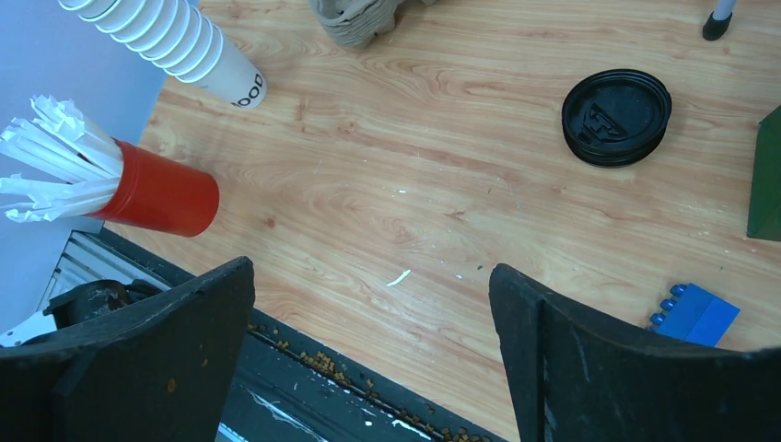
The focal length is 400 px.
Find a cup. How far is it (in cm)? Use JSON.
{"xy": [139, 25], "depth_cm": 42.6}
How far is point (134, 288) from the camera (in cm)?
61.6
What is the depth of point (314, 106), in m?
0.571
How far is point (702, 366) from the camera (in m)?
0.047
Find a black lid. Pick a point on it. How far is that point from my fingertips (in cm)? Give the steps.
Where the fingertips would meet: at (370, 266), depth ≈ 14.9 cm
Black lid: at (616, 110), depth ≈ 38.7 cm
Forward = object depth - fingertip depth = 38.7 - 14.9 = 23.8 cm
Right of the fingertips ≈ 23.3 cm
Down from the fingertips ≈ -12.5 cm
Distance = √(forward² + right² + down²) = √(23.8² + 23.3² + (-12.5)²) = 35.6 cm
